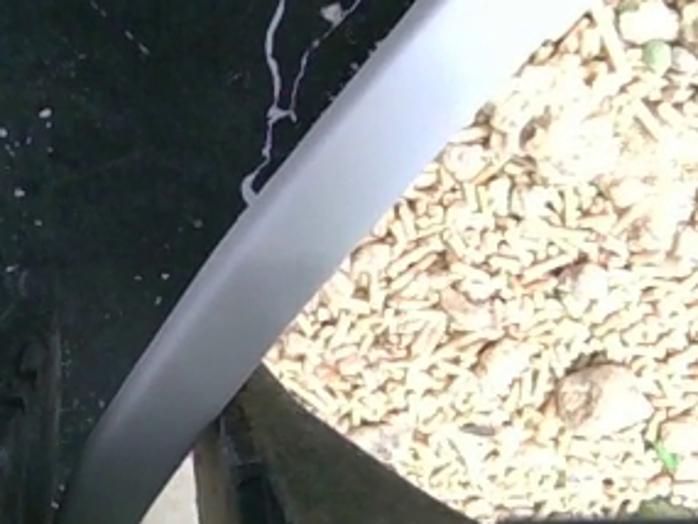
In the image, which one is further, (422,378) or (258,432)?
(422,378)

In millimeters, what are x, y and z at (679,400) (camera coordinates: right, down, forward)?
(53, 23, 190)

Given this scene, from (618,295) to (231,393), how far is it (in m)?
0.089

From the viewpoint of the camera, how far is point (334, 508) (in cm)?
8.1

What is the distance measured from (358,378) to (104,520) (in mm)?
73

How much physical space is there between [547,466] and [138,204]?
8.6 cm

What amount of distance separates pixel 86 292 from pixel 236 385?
104 mm

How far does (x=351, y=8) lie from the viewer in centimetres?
16.9

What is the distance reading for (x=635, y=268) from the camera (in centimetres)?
17.3

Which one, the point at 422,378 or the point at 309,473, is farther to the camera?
the point at 422,378

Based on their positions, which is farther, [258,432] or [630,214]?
[630,214]

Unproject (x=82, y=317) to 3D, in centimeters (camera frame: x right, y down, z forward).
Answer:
(-5.2, 1.1, 20.2)

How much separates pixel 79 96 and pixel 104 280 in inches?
1.51

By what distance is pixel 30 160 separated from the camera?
7.17 inches

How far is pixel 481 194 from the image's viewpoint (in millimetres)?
163

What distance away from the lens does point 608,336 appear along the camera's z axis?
18.1 centimetres

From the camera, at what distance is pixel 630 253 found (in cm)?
17.2

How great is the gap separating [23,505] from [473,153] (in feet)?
0.275

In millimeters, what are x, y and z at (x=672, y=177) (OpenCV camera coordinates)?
(46, -13, 164)

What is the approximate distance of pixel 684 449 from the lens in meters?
0.197

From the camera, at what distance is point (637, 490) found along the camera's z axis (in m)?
0.204
